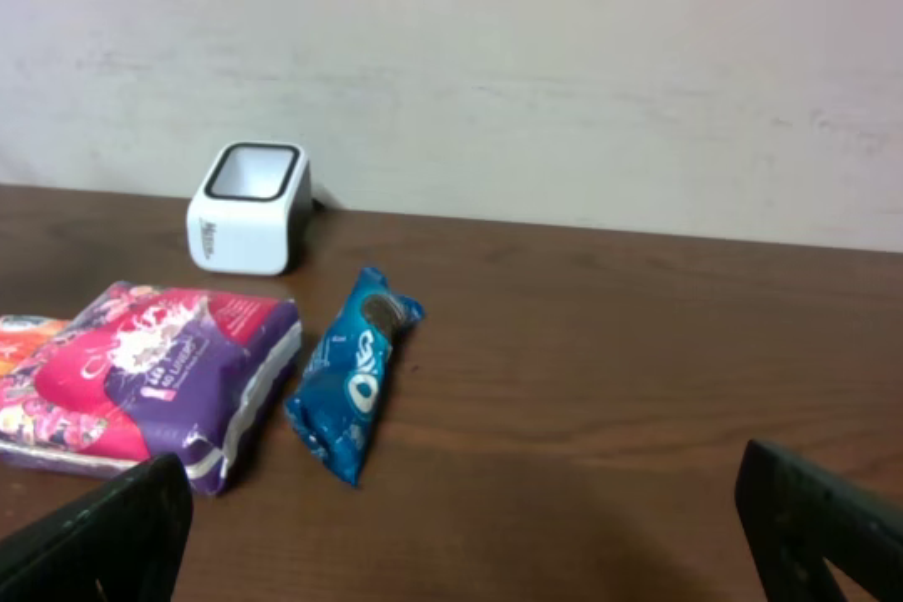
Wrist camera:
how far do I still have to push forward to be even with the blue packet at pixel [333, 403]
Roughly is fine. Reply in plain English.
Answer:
The axial distance from the jaws to the blue packet at pixel [333, 403] is 0.18 m.
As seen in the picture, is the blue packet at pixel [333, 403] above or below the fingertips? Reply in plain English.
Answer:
The blue packet at pixel [333, 403] appears above the fingertips in the picture.
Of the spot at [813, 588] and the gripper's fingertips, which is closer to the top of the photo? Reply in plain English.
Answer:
The gripper's fingertips are closer to the top edge than the spot at [813, 588].
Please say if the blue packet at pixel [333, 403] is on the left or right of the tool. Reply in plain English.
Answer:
From the hand's current position, the blue packet at pixel [333, 403] is to the left.
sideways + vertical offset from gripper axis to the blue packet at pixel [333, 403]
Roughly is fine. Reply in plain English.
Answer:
The alignment correction needed for the blue packet at pixel [333, 403] in the gripper frame is 0.07 m left and 0.11 m down.
